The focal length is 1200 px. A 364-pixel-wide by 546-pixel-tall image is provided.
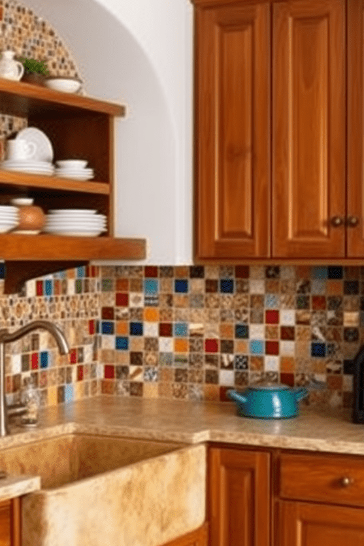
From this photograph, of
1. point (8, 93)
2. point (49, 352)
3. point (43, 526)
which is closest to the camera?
point (43, 526)

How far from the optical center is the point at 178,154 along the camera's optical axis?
4.22m

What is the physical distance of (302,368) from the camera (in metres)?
4.33

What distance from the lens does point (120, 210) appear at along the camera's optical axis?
4336 mm

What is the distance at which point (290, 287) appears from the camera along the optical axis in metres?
4.34

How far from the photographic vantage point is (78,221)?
3838 millimetres

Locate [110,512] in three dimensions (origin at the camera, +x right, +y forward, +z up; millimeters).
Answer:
(-196, 3251, -654)

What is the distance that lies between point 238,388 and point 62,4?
4.99 feet

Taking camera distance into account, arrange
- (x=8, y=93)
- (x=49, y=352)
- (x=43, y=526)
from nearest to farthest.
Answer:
(x=43, y=526) < (x=8, y=93) < (x=49, y=352)

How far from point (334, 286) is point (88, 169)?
0.97 m

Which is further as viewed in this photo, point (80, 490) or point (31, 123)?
point (31, 123)

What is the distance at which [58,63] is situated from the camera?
4175 mm

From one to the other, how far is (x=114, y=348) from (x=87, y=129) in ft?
2.96

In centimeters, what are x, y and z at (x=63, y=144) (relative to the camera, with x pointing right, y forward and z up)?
(-41, 417, 45)

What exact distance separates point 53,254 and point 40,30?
905 mm

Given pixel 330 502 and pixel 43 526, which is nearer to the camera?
pixel 43 526

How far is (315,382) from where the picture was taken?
4309 millimetres

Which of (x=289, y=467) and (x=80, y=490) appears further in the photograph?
(x=289, y=467)

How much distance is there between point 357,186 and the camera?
13.1ft

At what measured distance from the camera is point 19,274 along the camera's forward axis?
397 cm

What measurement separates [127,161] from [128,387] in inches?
34.5

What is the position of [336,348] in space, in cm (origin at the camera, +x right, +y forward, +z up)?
(55, 427, -27)

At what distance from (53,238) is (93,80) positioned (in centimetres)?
81
